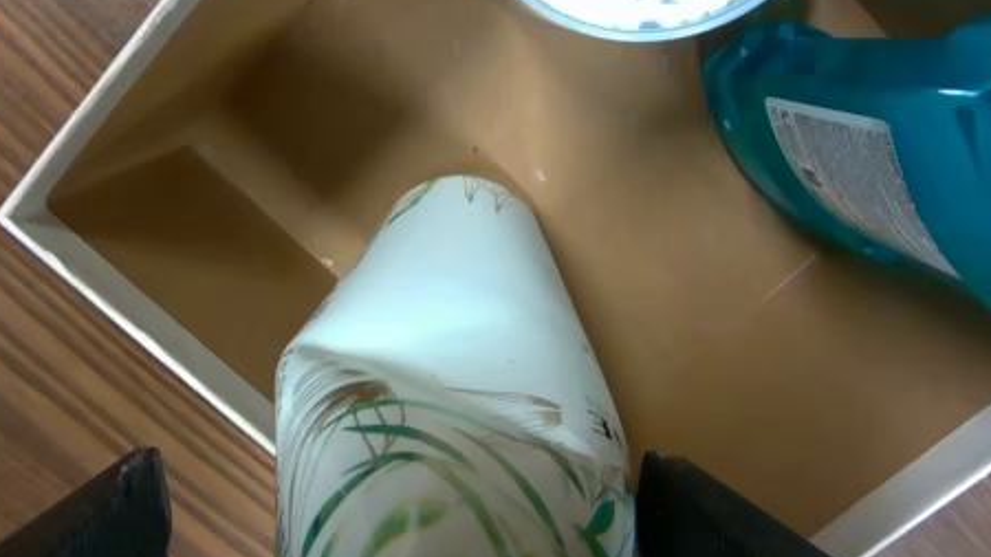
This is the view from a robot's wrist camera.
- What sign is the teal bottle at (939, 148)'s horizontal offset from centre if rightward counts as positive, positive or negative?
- positive
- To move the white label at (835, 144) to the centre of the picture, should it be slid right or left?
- left
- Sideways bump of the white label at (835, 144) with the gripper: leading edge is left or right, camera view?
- right
